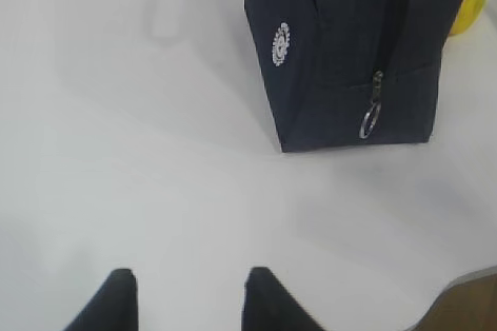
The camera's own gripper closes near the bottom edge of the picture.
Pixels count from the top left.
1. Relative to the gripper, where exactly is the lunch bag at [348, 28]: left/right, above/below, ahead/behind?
Move the gripper 111 millimetres to the right, 37 millimetres up and 268 millimetres forward.
